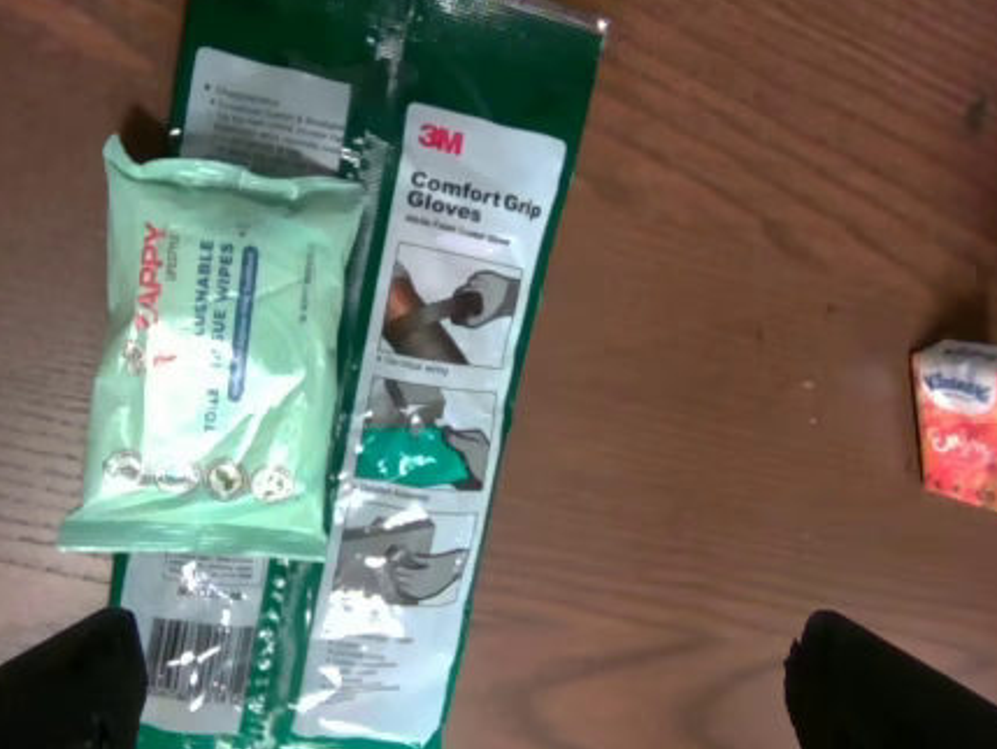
**Does nudging the long dark green glove pack seen at (396,80) toward the left edge of the picture mean closing in on the red packet seen at (991,387) sideways?**
No

**In a left-right mirrored copy of the photo, which side of the light green wipes pack seen at (231,238) is the long dark green glove pack seen at (396,80) on, left or right?**
Left

**Shifting the light green wipes pack seen at (231,238) which way, right or left in the camera view, would widen the horizontal gap between it and the red packet seen at (991,387)?**
Left

